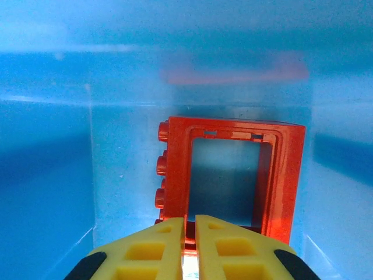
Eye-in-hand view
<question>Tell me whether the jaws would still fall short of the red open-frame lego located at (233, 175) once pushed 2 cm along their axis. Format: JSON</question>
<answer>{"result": true}</answer>
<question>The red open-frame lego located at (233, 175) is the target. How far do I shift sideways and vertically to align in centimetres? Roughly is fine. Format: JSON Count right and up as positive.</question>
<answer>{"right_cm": 2, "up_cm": 0}</answer>
